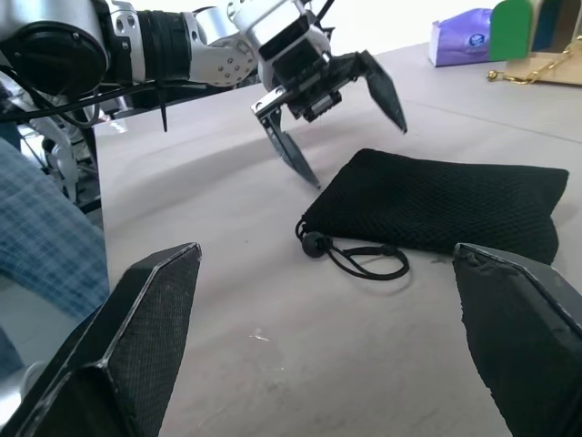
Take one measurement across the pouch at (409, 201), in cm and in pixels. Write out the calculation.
Real size ≈ 13.8 cm
Edge pixels: (322, 192), (549, 216)
Size in the image = √((549 - 322)² + (216 - 192)²) = 228 px
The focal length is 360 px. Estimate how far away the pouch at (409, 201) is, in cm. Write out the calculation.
Depth = focal length × real size / size in the image = 360 × 13.8 / 228 = 21.8 cm
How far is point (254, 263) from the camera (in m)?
0.227
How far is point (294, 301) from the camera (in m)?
0.195
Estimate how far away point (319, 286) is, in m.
0.202
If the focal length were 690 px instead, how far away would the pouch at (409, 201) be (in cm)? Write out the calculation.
Depth = focal length × real size / size in the image = 690 × 13.8 / 228 = 41.8 cm
